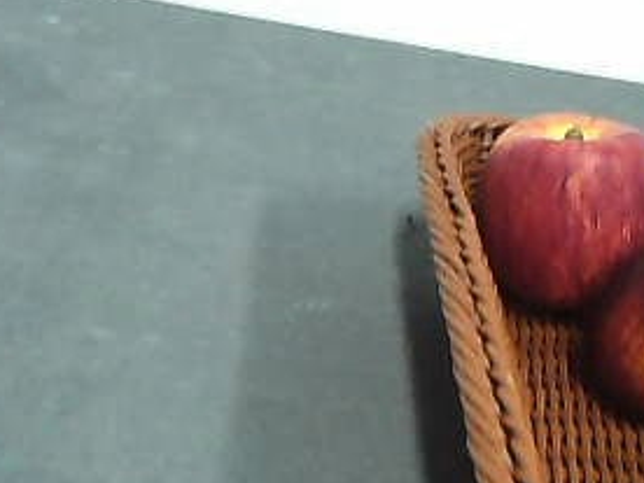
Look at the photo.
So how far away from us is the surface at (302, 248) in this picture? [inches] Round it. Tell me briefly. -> I'd estimate 18 in.
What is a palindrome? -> A palindrome is a word or phrase that reads the same forwards and backwards.
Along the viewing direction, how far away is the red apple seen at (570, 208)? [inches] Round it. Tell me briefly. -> About 15 in.
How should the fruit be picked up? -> Grip it gently around its sides so the skin doesn't bruise.
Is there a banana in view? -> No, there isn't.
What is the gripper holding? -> Nothing that can be seen.
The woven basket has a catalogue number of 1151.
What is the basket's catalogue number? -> It's 1151.
